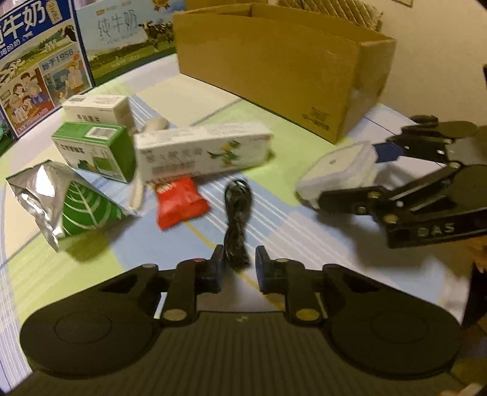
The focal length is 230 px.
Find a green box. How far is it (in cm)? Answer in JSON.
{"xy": [94, 149], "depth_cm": 19.0}
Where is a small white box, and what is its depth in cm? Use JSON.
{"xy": [97, 108], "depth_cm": 19.8}
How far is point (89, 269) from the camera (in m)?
0.161
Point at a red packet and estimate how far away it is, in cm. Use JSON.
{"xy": [179, 204], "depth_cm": 18.6}
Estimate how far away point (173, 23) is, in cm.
31.0
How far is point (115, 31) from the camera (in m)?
0.338
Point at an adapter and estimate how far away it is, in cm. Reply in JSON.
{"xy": [338, 170], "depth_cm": 15.8}
